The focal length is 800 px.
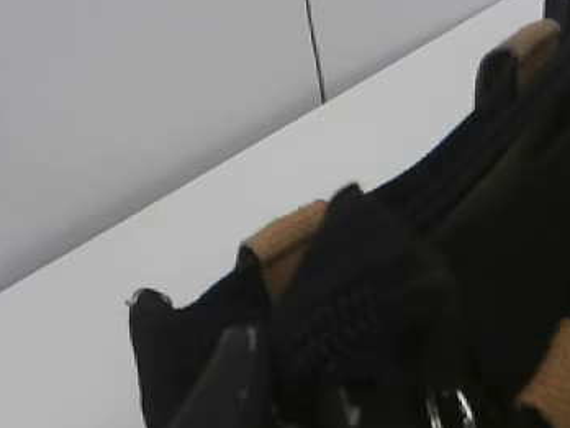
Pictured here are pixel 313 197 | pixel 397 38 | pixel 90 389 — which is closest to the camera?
pixel 90 389

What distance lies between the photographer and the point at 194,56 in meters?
0.52

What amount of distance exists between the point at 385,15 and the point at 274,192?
18.7 centimetres

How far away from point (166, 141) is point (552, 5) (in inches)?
11.96

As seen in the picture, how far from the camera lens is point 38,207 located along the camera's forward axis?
0.50m

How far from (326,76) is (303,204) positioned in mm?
137

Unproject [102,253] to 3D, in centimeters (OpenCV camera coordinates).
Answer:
(-11.5, 2.5, 50.6)

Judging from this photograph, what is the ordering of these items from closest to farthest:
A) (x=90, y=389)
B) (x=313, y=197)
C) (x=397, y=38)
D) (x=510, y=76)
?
1. (x=510, y=76)
2. (x=90, y=389)
3. (x=313, y=197)
4. (x=397, y=38)

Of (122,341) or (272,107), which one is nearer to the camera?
(122,341)

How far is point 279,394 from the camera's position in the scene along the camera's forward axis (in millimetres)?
96

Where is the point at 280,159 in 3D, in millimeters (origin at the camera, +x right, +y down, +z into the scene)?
(-3, -37, 555)

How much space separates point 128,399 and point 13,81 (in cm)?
18.9

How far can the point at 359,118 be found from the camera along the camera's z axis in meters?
0.58

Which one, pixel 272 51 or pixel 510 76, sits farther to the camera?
pixel 272 51

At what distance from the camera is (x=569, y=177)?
0.20m

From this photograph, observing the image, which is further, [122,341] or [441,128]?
[441,128]

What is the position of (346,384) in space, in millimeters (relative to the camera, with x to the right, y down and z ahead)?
(7, 20, 98)

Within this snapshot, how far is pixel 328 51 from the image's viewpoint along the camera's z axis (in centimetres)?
59.8

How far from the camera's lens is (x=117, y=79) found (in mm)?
493

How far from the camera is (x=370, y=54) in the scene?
24.69 inches

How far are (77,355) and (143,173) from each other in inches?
5.66

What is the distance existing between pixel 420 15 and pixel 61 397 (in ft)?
1.33

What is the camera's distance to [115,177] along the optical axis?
524mm
